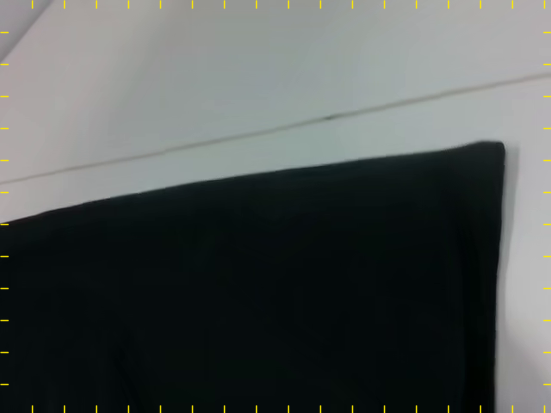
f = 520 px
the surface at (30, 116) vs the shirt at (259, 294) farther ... surface at (30, 116)
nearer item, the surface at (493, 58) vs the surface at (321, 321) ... surface at (321, 321)
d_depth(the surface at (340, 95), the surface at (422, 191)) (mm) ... 99
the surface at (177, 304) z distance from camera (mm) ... 344
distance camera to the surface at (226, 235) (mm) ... 364
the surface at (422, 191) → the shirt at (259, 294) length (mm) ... 115
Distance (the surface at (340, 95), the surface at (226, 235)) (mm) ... 144
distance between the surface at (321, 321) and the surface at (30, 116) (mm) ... 560
